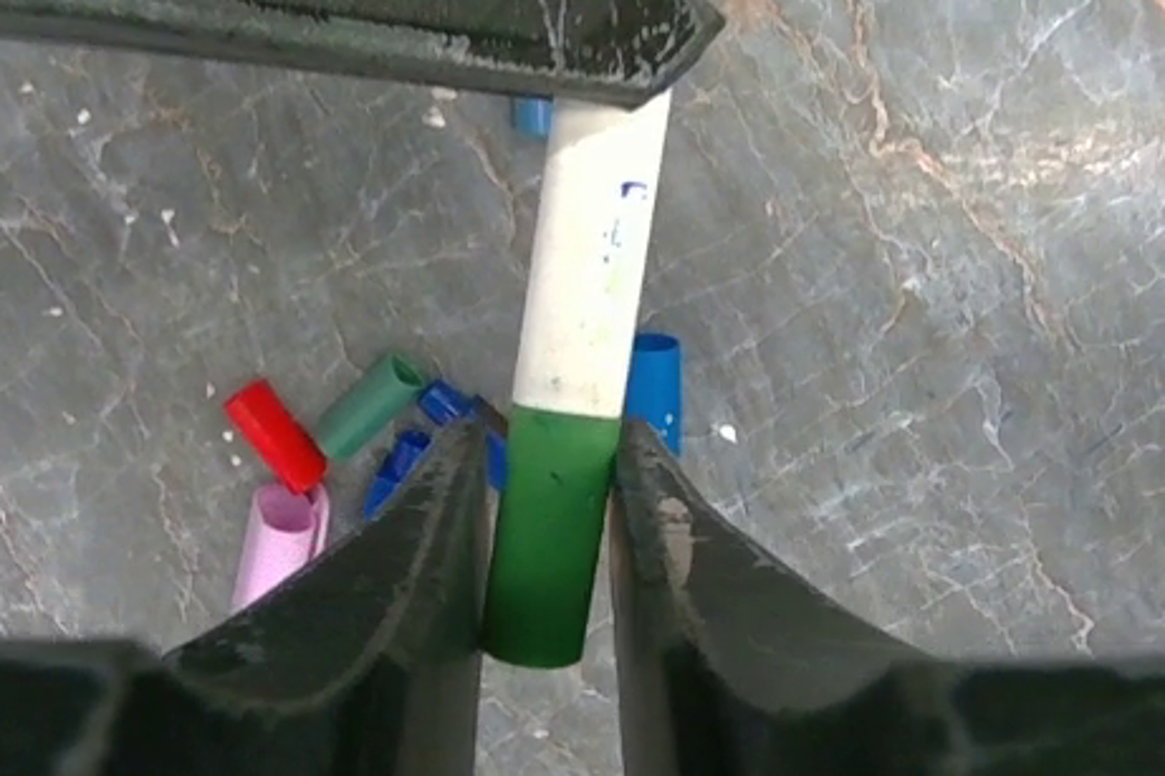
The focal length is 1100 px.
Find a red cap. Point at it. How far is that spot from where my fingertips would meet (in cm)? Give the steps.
Where the fingertips would meet: at (548, 441), depth ~ 14.9 cm
Red cap: at (281, 441), depth ~ 28.5 cm
Ahead = object depth - fingertip depth = 28.5 - 14.9 = 13.6 cm
Right of the fingertips ~ -7.1 cm
Down from the fingertips ~ 1.7 cm
Total distance = sqrt(ahead**2 + right**2 + down**2) = sqrt(13.6**2 + (-7.1)**2 + 1.7**2) = 15.4 cm
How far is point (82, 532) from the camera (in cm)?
30.7
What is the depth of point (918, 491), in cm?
27.8
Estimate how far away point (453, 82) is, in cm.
10.9
